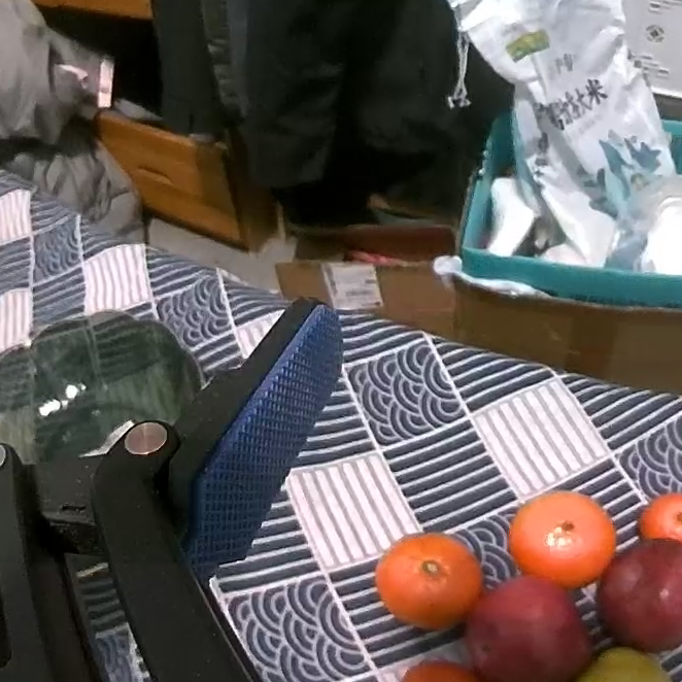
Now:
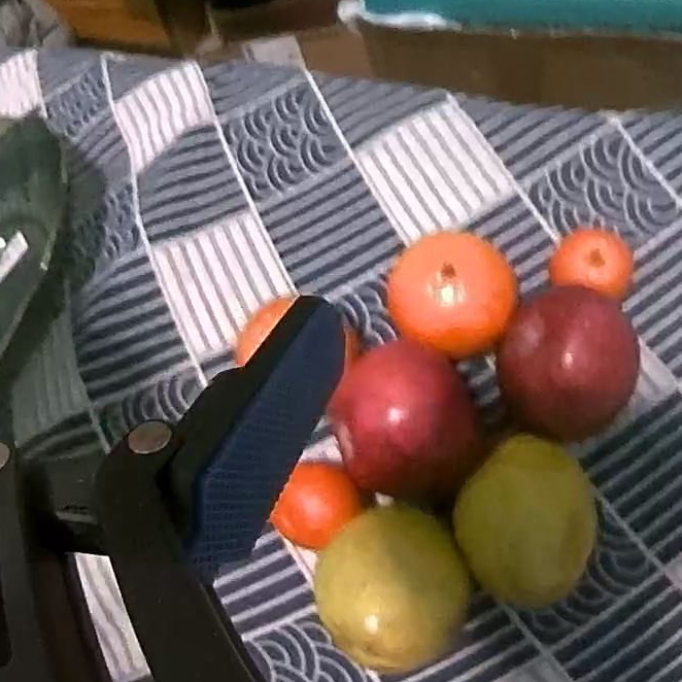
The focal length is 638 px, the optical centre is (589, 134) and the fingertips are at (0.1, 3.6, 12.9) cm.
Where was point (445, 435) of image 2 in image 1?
[565, 649]
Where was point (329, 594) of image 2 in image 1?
out of view
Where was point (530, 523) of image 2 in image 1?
out of view
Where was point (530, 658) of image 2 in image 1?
out of view
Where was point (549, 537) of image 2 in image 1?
out of view
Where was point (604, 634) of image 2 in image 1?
out of view
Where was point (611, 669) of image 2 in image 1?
out of view
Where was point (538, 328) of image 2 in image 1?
[636, 571]
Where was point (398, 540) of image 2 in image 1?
out of view
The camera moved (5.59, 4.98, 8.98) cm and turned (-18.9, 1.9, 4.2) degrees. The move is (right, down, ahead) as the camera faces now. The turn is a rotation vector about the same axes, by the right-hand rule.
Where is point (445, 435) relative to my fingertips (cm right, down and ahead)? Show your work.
Match in image 1: (565, 649)
Lens distortion: too large to triangulate
Estimated depth ≈ 24.2 cm
Right of the camera ≈ -6.0 cm
Down from the camera ≈ 12.7 cm
Offset = (right, down, depth) - fingertips = (-6.0, 12.7, 24.2) - (0.1, 3.6, 12.9) = (-6.1, 9.1, 11.3) cm
Would the fingertips close on that exact spot? no
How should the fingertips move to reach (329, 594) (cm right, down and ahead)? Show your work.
Match in image 1: out of view, so can't triangulate
Estimated depth ≈ 18.4 cm
Right of the camera ≈ -10.1 cm
Down from the camera ≈ 17.9 cm
Offset = (right, down, depth) - fingertips = (-10.1, 17.9, 18.4) - (0.1, 3.6, 12.9) = (-10.2, 14.3, 5.5) cm
Would the fingertips close on that exact spot? no
